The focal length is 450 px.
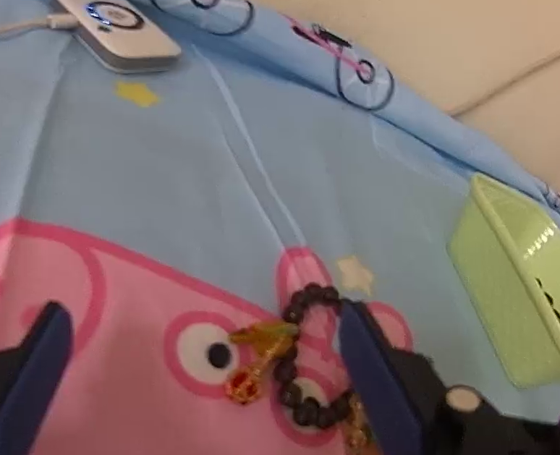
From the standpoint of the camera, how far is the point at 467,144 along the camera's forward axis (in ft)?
1.498

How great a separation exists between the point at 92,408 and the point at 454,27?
439 millimetres

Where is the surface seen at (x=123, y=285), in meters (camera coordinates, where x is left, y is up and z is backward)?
(0.056, -0.021, -0.154)

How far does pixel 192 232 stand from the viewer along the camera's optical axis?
0.191m

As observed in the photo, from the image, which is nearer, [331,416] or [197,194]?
[331,416]

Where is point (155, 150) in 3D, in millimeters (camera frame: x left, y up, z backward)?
(61, 38, -212)

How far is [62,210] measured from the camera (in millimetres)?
158

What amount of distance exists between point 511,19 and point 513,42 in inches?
1.13

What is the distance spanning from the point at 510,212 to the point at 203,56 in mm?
288

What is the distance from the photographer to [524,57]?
1.426 ft

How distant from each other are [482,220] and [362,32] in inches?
8.11

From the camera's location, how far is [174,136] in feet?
0.743

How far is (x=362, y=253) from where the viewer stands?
252 millimetres

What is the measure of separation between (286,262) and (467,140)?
33.5 centimetres

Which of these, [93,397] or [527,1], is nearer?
[93,397]

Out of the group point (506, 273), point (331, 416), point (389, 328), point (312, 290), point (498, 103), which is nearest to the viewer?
point (331, 416)

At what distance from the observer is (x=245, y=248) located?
7.97 inches

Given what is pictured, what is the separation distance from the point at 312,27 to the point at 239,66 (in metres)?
0.074

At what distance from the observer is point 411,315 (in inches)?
9.54

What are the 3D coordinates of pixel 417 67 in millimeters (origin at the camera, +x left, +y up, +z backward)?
(-145, 159, -421)

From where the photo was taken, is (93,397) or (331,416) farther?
(331,416)

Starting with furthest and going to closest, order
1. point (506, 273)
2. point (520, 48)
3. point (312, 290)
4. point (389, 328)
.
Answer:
point (520, 48) > point (506, 273) > point (389, 328) > point (312, 290)

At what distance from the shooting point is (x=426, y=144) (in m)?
0.441
